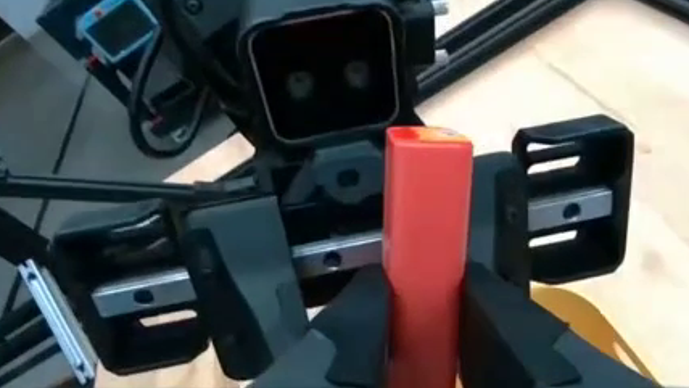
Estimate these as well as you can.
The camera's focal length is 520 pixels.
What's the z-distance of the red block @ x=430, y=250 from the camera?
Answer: 9.2 centimetres
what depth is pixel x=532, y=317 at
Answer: 7.7 centimetres
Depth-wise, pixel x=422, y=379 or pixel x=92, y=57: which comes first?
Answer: Pixel x=422, y=379
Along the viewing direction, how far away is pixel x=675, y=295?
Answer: 33.3 centimetres
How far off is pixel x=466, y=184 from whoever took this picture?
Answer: 9.0 centimetres
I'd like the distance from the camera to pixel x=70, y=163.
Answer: 327.3 centimetres
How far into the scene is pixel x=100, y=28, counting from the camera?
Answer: 226.4 centimetres
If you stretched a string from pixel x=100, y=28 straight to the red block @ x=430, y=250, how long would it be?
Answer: 252.0 centimetres
